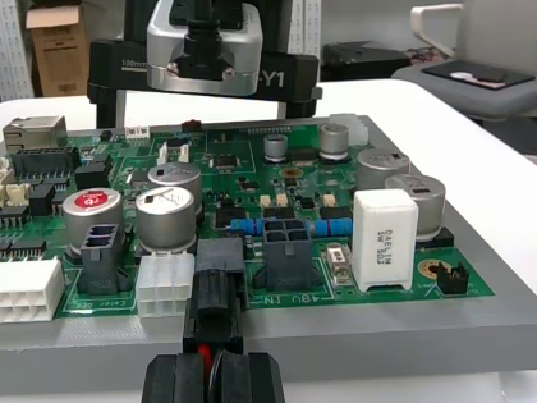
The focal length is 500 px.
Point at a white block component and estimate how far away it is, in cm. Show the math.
Location: (384, 230)
Endpoints: (385, 189), (385, 285)
Size in the image = 285 − 189 = 96 px
True size ≈ 2.5 cm
Distance = focal length × true size ÷ size in the image = 500 × 2.5 ÷ 96 = 13.0 cm
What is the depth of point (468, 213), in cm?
46.0
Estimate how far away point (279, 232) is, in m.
0.137
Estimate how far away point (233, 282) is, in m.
0.125
